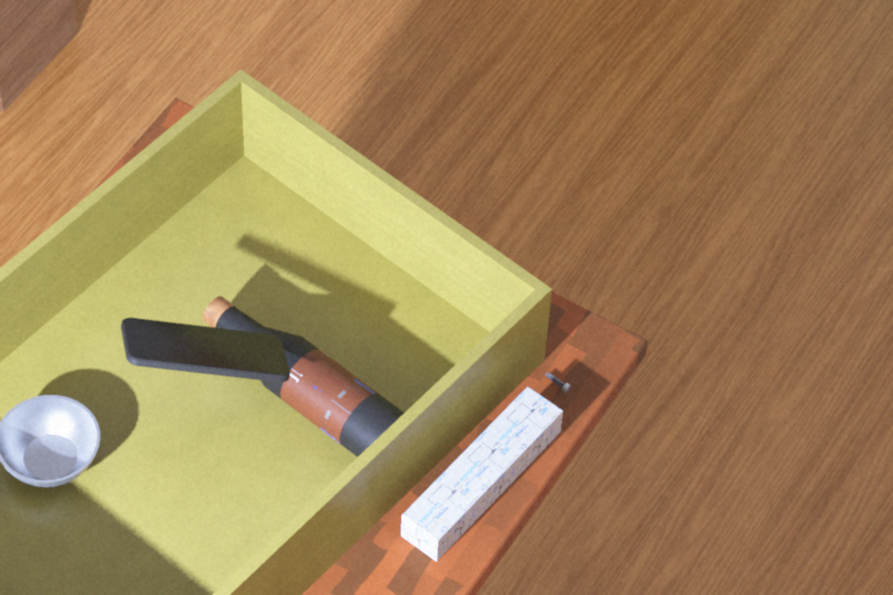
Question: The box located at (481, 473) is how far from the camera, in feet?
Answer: About 8.6 ft

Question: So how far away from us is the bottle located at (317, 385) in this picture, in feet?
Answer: About 8.7 ft

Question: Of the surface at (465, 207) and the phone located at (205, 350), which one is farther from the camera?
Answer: The surface at (465, 207)

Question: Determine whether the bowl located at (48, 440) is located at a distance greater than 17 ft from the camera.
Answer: No

